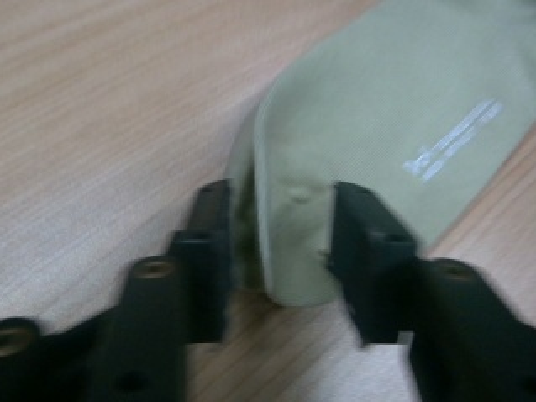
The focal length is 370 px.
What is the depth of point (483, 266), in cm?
12.5
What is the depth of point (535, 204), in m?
0.13
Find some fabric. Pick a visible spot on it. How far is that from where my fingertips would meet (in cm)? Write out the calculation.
Where the fingertips would meet: pixel (279, 224), depth ~ 11.4 cm
Fabric: pixel (399, 113), depth ~ 12.7 cm
Forward = object depth - fingertip depth = 12.7 - 11.4 = 1.3 cm
Right of the fingertips ~ 4.3 cm
Down from the fingertips ~ -3.8 cm
Total distance = sqrt(forward**2 + right**2 + down**2) = sqrt(1.3**2 + 4.3**2 + (-3.8)**2) = 5.9 cm
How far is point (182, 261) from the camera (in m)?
0.07
